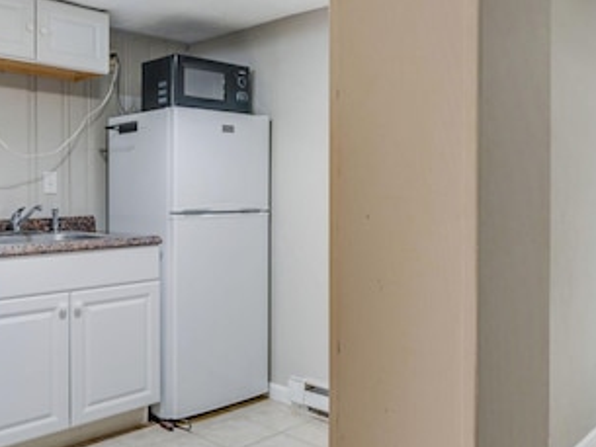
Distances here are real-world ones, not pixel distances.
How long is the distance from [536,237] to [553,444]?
2.21m

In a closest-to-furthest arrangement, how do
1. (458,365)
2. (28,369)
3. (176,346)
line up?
(458,365) → (28,369) → (176,346)

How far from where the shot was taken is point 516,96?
695 mm

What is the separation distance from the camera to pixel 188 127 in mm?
3177

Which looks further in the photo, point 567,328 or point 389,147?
point 567,328

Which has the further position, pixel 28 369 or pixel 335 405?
pixel 28 369

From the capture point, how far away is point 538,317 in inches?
30.8

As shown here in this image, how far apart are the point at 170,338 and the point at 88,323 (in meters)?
0.46

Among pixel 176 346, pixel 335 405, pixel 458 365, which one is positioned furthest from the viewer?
pixel 176 346

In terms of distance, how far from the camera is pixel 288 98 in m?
3.52

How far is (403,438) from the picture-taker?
0.68 m

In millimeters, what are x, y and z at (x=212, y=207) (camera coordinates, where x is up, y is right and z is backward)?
(88, -468, -3301)

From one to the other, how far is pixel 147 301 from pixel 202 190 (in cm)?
64

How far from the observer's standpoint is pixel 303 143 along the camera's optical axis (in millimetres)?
3459

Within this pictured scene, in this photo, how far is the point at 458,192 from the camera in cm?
63

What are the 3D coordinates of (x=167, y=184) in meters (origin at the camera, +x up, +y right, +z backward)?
(0.21, -0.68, -3.16)

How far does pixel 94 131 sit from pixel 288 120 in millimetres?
1146

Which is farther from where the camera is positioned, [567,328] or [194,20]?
[194,20]

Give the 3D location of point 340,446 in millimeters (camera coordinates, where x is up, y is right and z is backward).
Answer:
(-261, 49, -746)

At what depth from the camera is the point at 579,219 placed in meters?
2.77

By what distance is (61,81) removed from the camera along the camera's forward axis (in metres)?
3.37

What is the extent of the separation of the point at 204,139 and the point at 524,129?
2.67 metres

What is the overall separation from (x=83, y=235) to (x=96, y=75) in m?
0.87
